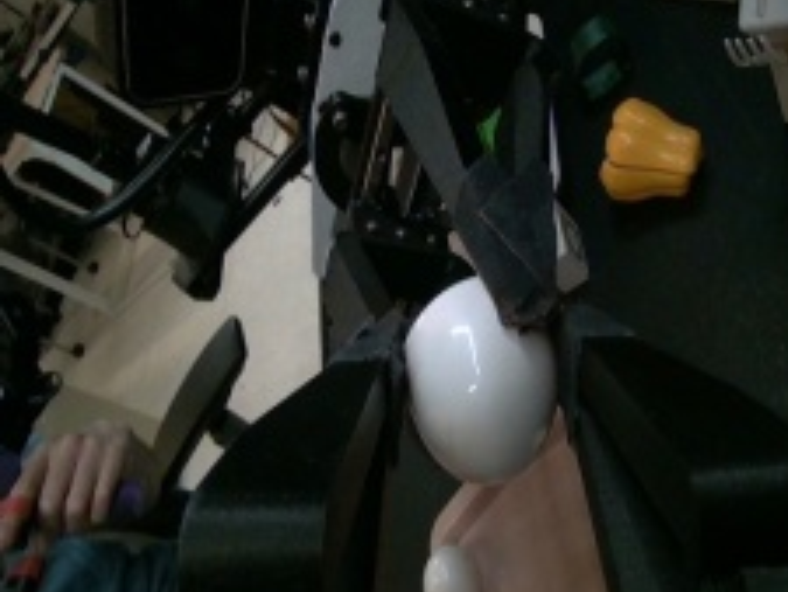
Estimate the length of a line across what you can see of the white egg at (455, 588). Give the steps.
Physical size ≈ 3.6 cm
Edges: (425, 588), (478, 588)
Size in the image = 478 - 425 = 53 px
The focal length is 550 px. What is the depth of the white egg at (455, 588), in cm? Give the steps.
Depth = focal length * physical size / size in the image = 550 * 3.6 / 53 = 37.4 cm
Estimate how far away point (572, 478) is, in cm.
38.3
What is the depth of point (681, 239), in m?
0.385
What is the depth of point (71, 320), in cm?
341.8
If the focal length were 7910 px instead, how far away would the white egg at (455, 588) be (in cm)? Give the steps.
Depth = focal length * physical size / size in the image = 7910 * 3.6 / 53 = 537.3 cm
